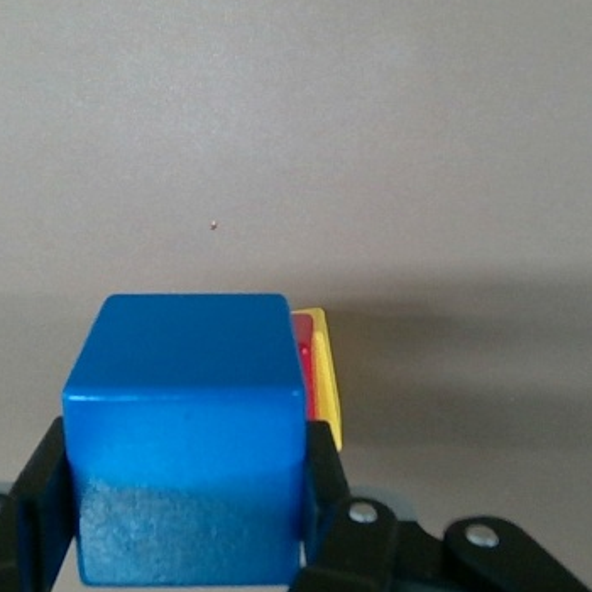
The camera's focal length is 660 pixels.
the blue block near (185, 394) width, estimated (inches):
1.9
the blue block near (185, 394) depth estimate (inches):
5.1
